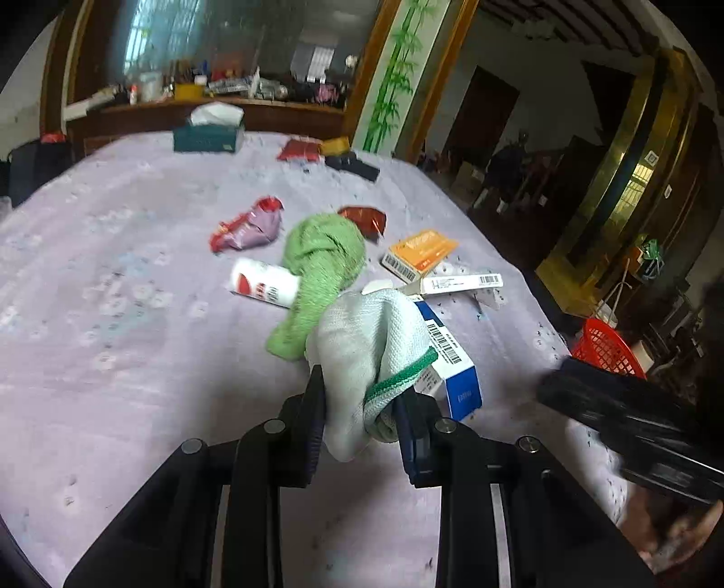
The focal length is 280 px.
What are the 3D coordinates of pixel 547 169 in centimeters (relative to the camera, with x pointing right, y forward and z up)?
(212.2, 237.0, 149.3)

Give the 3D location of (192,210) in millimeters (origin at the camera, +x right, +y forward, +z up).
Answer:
(-210, 290, 113)

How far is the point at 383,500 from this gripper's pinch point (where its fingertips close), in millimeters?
82

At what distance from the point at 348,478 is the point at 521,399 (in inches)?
6.65

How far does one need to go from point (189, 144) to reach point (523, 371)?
667mm

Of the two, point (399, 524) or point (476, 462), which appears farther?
point (399, 524)

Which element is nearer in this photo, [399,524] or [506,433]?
[399,524]

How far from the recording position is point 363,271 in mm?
287

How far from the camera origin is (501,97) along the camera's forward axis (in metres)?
3.360

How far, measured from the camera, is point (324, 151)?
55.1cm

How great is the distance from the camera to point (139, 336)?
15.9cm

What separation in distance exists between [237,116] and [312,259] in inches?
18.60

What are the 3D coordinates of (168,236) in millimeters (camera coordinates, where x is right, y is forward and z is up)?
(-209, 245, 70)

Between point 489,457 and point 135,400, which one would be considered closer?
point 489,457

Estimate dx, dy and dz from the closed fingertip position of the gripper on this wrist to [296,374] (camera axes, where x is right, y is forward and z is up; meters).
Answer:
(-0.043, 0.052, -0.016)

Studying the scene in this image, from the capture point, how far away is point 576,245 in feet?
4.993

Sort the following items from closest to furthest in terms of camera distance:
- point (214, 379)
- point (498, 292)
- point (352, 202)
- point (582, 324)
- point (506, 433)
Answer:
point (214, 379) → point (506, 433) → point (498, 292) → point (352, 202) → point (582, 324)

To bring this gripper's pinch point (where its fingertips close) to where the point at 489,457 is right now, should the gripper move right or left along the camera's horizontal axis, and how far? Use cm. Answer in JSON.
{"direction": "right", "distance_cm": 3.8}

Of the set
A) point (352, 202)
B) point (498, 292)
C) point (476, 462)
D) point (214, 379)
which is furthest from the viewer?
point (352, 202)

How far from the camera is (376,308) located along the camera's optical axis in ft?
0.342

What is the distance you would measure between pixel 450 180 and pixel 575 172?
77.12 inches

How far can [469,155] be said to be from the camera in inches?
158.45

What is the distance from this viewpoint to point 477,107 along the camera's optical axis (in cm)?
352.1

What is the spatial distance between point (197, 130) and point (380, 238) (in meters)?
0.447

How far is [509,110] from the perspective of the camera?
353.0 centimetres

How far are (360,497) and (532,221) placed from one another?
3.214m

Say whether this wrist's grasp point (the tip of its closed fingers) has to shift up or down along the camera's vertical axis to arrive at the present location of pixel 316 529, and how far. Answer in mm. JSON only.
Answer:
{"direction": "down", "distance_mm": 87}
